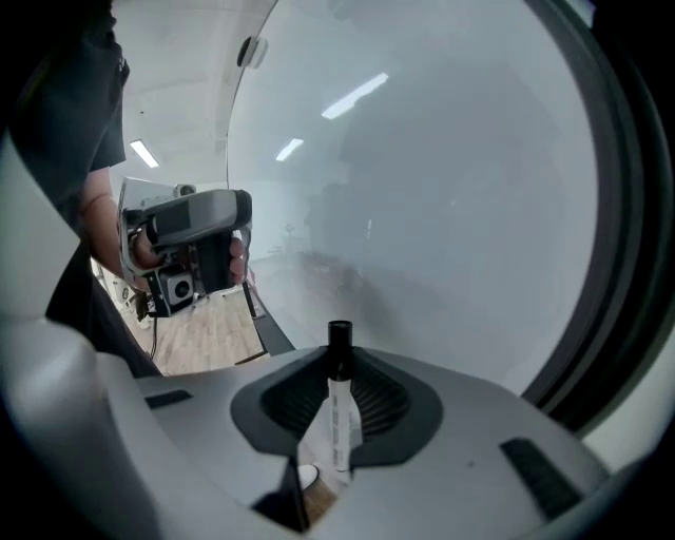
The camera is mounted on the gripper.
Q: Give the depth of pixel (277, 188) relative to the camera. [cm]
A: About 22.4 cm.
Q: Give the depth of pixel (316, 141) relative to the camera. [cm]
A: About 13.1 cm.
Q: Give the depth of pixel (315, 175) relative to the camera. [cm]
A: About 14.5 cm.
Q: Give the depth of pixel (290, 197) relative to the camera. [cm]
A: About 19.5 cm.
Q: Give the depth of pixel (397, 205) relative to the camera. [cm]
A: About 8.9 cm.
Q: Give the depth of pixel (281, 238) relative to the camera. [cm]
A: About 24.6 cm.
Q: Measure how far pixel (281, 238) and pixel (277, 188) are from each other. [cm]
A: About 8.0 cm apart.
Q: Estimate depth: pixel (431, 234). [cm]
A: It's 7.7 cm away.
